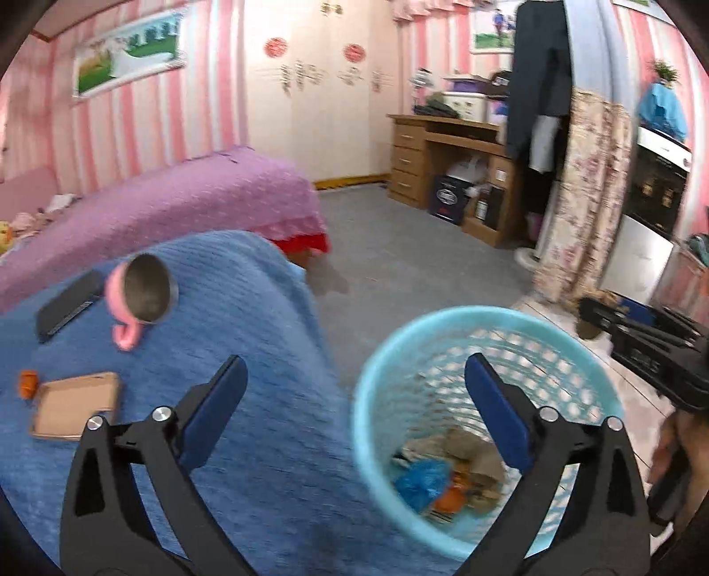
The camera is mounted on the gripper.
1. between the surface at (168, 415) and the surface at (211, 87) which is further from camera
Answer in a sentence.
In this photo, of the surface at (168, 415) and the surface at (211, 87), the more distant one is the surface at (211, 87).
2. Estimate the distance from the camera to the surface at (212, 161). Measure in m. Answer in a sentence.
Seen from the camera, the surface at (212, 161) lies at a depth of 1.47 m.
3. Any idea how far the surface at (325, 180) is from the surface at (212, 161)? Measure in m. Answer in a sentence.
The surface at (325, 180) and the surface at (212, 161) sit about 1.19 m from each other.
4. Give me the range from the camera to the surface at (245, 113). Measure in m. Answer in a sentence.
The depth at the surface at (245, 113) is 1.78 m.
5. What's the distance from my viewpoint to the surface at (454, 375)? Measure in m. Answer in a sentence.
Seen from the camera, the surface at (454, 375) lies at a depth of 0.30 m.
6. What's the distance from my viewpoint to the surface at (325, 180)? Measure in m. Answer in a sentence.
The depth of the surface at (325, 180) is 2.45 m.
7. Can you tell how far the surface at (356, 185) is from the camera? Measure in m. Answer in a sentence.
The depth of the surface at (356, 185) is 2.63 m.
